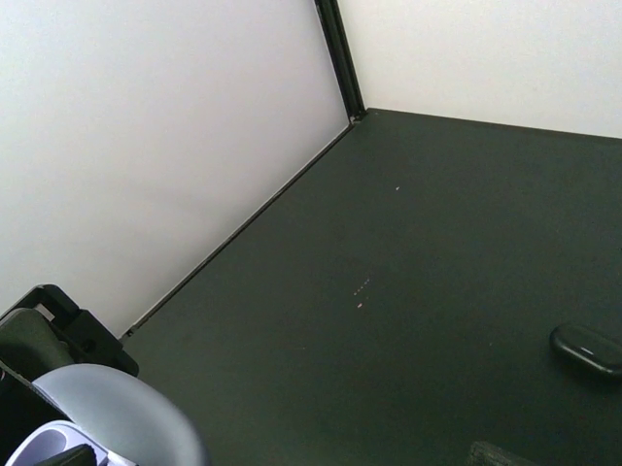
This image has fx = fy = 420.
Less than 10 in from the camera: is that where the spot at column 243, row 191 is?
no
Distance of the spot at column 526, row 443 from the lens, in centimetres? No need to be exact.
39 cm
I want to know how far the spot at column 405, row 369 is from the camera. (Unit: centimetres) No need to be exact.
46 cm
